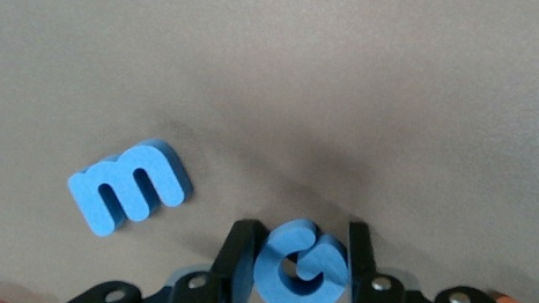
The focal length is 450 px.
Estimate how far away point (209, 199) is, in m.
0.158
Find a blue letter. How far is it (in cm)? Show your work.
Position in the image: (123, 185)
Opposite edges: (81, 209), (181, 163)
Size in the image = √((181 - 81)² + (209 - 163)²) = 110 px
Physical size ≈ 3.8 cm
Distance = focal length · physical size / size in the image = 450 · 3.8 / 110 = 15.5 cm
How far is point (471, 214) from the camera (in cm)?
15.4
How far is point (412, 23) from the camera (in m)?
0.146
